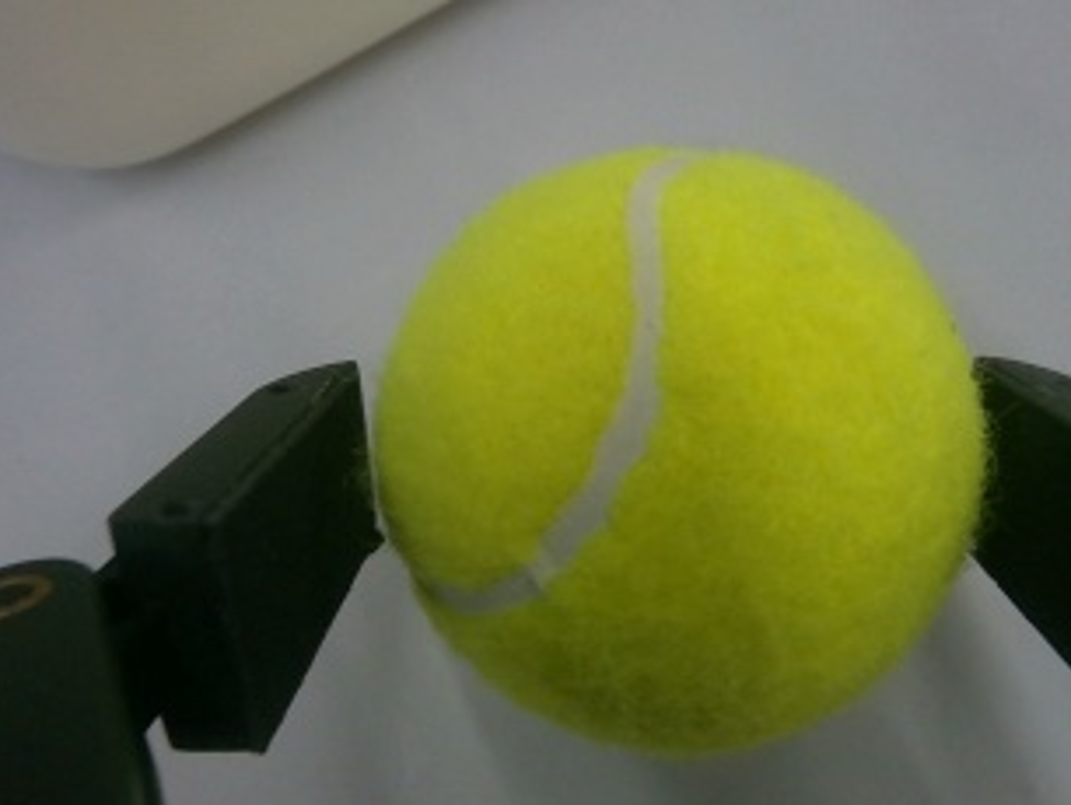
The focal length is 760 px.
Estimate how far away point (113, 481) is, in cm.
12.9
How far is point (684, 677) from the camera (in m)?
0.07
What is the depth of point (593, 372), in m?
0.07
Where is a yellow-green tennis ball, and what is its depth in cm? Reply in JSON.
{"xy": [684, 428], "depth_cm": 6.9}
